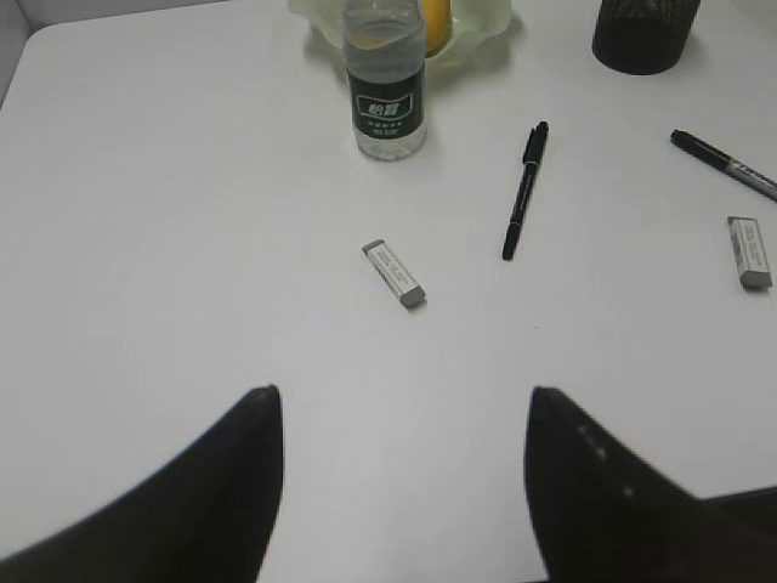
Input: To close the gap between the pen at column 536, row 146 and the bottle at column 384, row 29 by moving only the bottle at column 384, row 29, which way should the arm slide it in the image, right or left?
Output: right
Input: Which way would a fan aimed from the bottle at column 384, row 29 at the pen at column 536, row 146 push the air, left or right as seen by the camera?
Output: right
